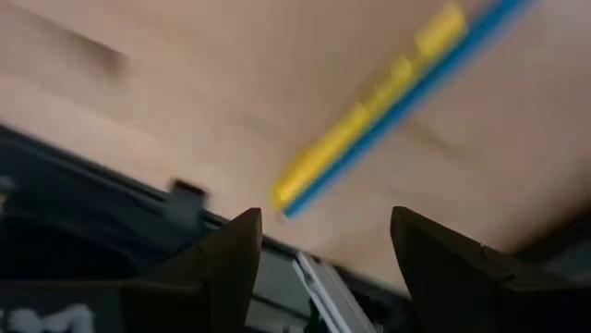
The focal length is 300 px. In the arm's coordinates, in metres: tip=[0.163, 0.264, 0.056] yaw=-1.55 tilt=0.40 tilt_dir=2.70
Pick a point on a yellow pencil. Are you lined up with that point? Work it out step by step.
Yellow pencil: pixel (370, 117)
Spot straight below the gripper: (340, 121)
Error right in the picture: about 0.015 m
Error up in the picture: about 0.004 m
Picture right, in the arm's axes = (cos(yaw), sin(yaw)) = (cos(-1.55), sin(-1.55)) = (0.021, -1.000)
Picture up, in the arm's axes = (-sin(yaw), cos(yaw)) = (1.000, 0.021)
Move = error right * picture right + error up * picture up = 0.015 * (0.021, -1.000) + 0.004 * (1.000, 0.021) = (0.004, -0.015) m
Target = tip + move = (0.163, 0.264) + (0.004, -0.015) = (0.167, 0.249) m
Distance to move = sqrt(0.004^2 + (-0.015)^2) = 0.016 m
Lined up (within 0.02 m)? 0.016 < 0.02, so yes
